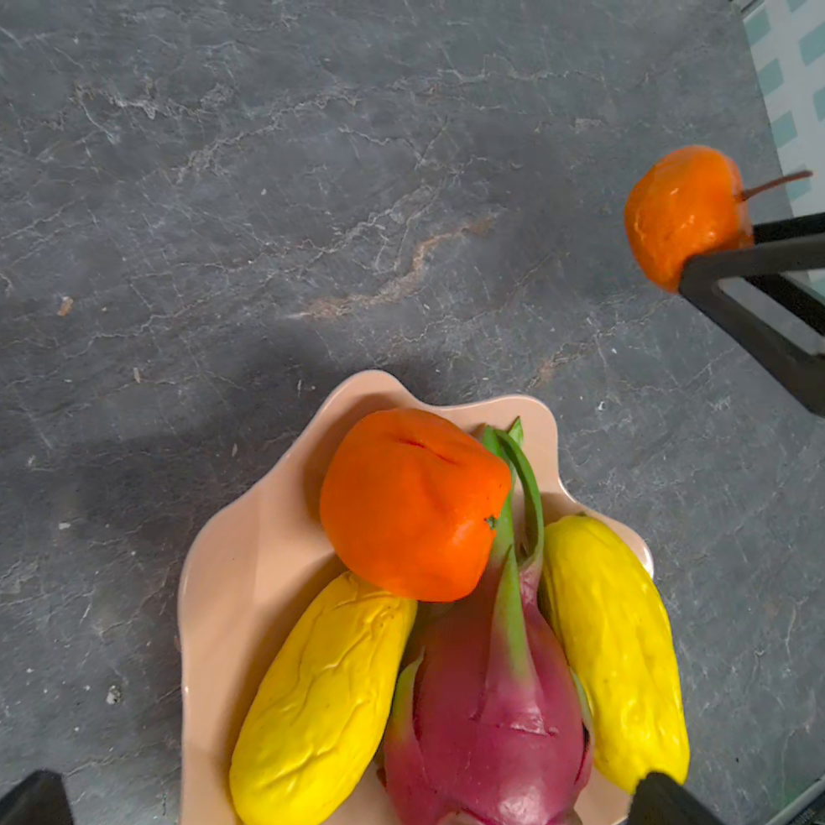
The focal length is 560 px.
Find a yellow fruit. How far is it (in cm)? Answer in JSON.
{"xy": [321, 707], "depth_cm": 20.5}
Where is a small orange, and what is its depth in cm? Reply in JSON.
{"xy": [415, 484], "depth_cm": 20.7}
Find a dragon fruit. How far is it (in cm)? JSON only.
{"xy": [488, 743], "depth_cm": 21.1}
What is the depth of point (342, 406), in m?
0.236
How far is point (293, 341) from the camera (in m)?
0.299
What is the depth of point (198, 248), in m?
0.282
